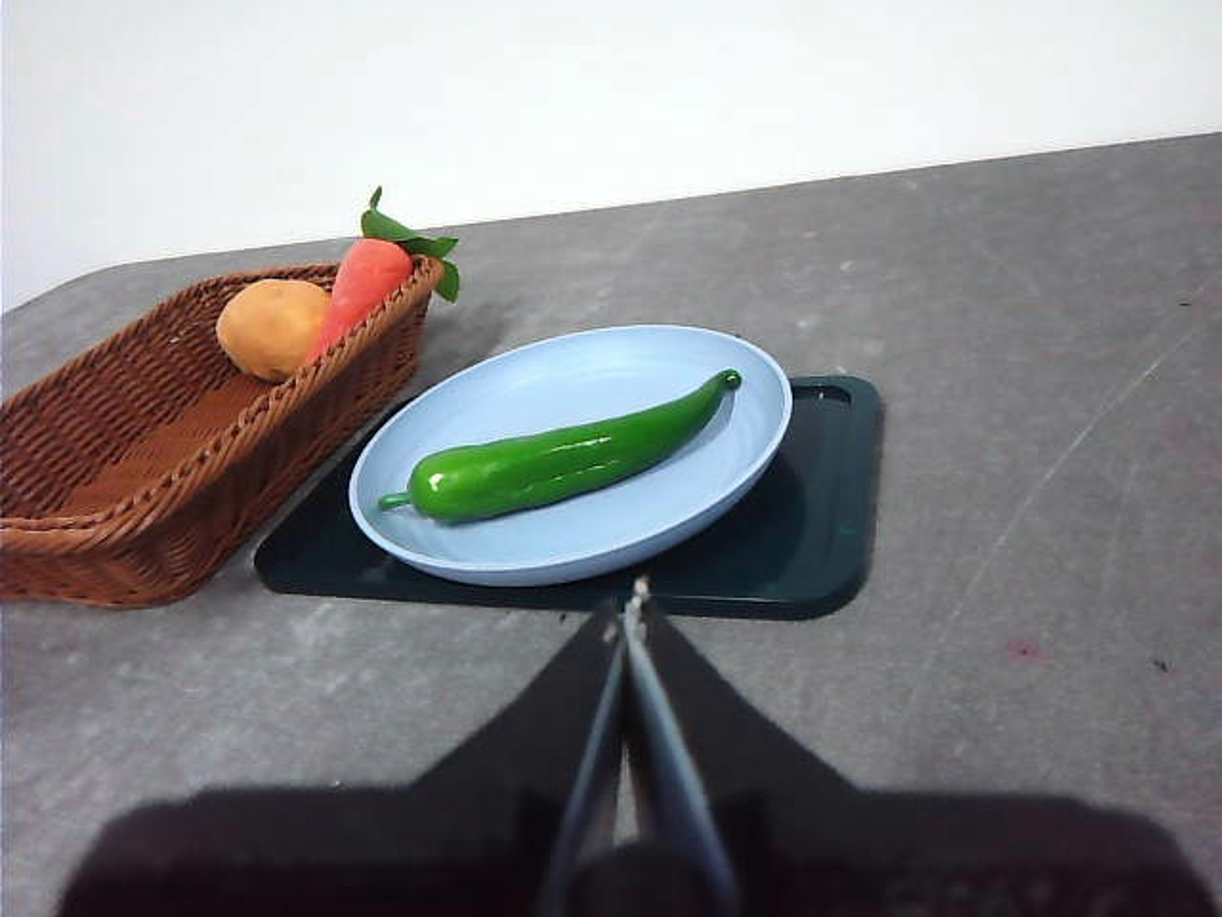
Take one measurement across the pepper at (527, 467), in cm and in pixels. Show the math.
Actual size ~ 15.1 cm
Opposite edges: (382, 509), (712, 415)
Apparent size = sqrt((712 - 382)**2 + (509 - 415)**2) = 343 px
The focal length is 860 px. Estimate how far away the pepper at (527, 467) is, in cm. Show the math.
Depth = focal length * actual size / apparent size = 860 * 15.1 / 343 = 37.9 cm
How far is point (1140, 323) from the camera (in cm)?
41.7
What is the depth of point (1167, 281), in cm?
44.7
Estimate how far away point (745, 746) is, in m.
0.086
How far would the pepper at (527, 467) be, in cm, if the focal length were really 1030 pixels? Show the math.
Depth = focal length * actual size / apparent size = 1030 * 15.1 / 343 = 45.3 cm
